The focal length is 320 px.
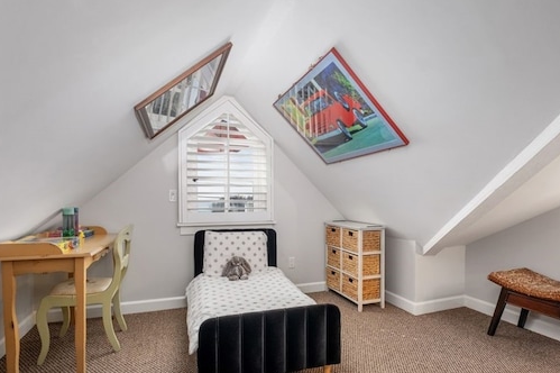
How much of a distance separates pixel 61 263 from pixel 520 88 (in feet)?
8.61

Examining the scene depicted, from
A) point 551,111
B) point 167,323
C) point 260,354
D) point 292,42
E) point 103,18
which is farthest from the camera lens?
point 167,323

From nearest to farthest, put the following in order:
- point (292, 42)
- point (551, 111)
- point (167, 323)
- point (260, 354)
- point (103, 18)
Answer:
point (103, 18) → point (551, 111) → point (260, 354) → point (292, 42) → point (167, 323)

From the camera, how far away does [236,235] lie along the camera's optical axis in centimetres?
328

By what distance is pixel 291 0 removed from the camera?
6.08ft

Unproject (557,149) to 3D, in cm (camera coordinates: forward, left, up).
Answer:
(155, -140, 18)

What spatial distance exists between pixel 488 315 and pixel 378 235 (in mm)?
1327

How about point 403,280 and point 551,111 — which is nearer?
point 551,111

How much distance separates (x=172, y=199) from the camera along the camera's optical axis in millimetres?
3345

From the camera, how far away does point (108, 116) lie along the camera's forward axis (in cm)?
176

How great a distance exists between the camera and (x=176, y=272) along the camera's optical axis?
332cm

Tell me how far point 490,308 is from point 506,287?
798 millimetres

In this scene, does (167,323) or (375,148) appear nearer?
(375,148)

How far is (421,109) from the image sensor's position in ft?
6.11

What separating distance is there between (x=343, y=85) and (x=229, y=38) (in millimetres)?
770

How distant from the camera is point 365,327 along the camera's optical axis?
276cm

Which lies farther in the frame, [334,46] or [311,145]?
[311,145]

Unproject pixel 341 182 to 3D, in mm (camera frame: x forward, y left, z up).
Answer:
(3257, -639, 35)

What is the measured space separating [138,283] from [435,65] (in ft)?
10.3

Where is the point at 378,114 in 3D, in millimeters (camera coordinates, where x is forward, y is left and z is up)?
(2083, -648, 468)

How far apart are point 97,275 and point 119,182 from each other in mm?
914

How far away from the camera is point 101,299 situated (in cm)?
231

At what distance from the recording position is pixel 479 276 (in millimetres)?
3146
